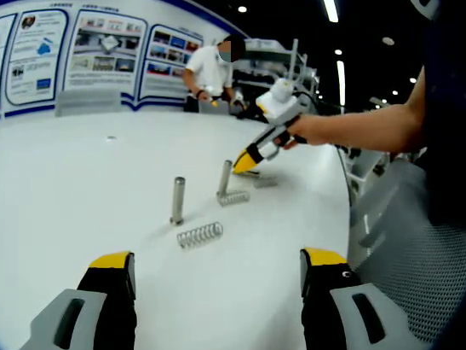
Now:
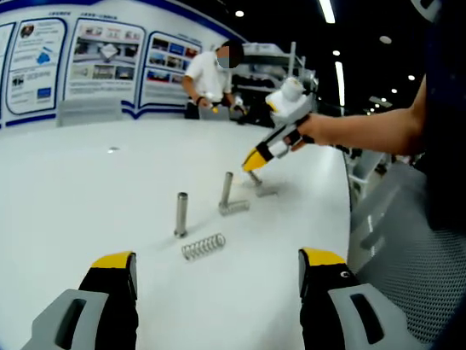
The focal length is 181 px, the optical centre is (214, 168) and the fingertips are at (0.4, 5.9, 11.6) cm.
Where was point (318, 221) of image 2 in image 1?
[317, 215]
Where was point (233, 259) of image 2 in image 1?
[231, 249]
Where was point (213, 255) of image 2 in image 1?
[210, 244]
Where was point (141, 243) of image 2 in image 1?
[136, 231]
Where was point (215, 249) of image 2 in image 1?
[212, 238]
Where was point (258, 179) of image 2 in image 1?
[255, 172]
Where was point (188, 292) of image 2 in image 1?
[184, 282]
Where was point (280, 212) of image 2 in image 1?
[280, 204]
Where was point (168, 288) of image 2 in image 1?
[164, 276]
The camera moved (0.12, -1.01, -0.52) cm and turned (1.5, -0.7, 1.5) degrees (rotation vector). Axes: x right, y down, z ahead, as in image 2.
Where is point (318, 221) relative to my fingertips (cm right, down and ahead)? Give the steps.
In image 1: (317, 215)
Lens distortion: too large to triangulate
Depth by eye ≈ 27.6 cm
Right of the camera ≈ 18.5 cm
Down from the camera ≈ 9.5 cm
From the fingertips = (right, down, depth) - fingertips = (18.5, 9.5, 27.6) - (0.4, 5.9, 11.6) = (18.1, 3.6, 16.0) cm
Would closing now pinch that exact spot? no
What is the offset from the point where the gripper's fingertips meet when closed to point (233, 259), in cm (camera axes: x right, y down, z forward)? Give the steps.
In image 1: (231, 249)
Lens distortion: small
Corrected for the turn = (231, 249) rotated by (-1.5, 0.7, -1.5) degrees = (236, 254)
Disparity in y = 254 - 259 = -5 px, too small to triangulate
Depth by eye ≈ 18.7 cm
Right of the camera ≈ 2.2 cm
Down from the camera ≈ 10.4 cm
From the fingertips = (right, down, depth) - fingertips = (2.2, 10.4, 18.7) - (0.4, 5.9, 11.6) = (1.8, 4.5, 7.1) cm
Would closing now pinch that exact spot? no
